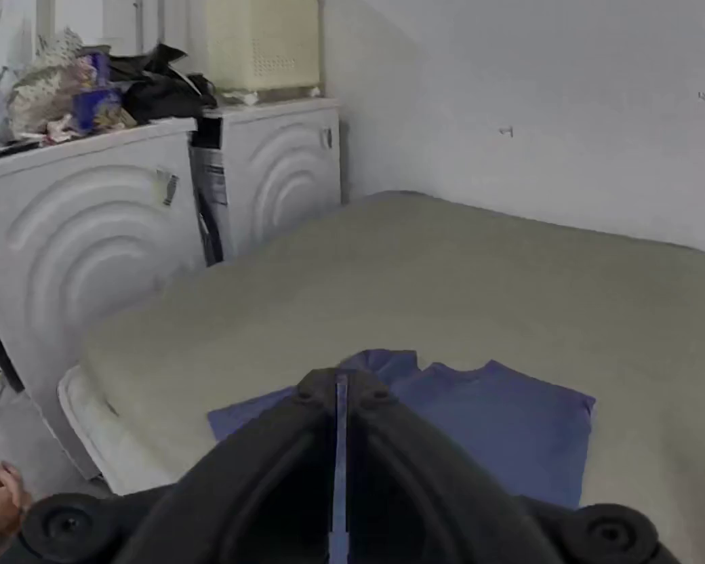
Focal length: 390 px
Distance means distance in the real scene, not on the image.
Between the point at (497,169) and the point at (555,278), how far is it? Best guess: 0.541 m.
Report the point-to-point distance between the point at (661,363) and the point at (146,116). Straight line: 1.194 m.
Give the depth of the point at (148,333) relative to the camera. Looks like 0.616 m.
